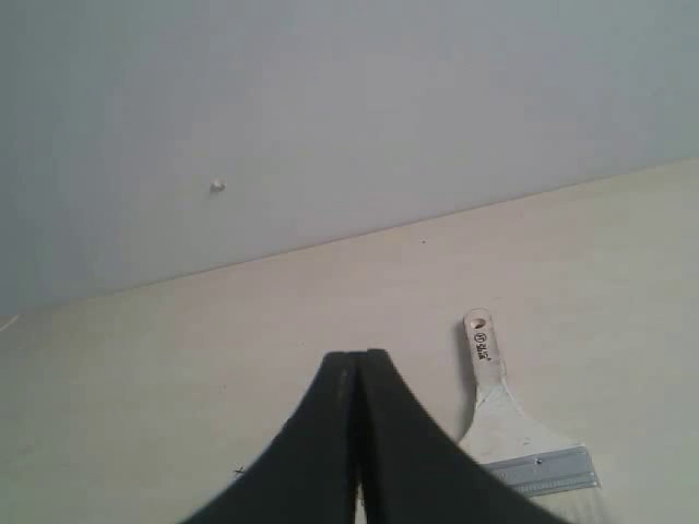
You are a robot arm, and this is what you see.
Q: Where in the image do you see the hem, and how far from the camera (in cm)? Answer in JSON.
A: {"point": null, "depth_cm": null}
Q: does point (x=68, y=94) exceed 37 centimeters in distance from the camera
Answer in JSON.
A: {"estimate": true}
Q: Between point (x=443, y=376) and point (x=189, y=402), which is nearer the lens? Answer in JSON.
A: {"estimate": "point (x=443, y=376)"}
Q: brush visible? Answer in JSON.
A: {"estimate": true}
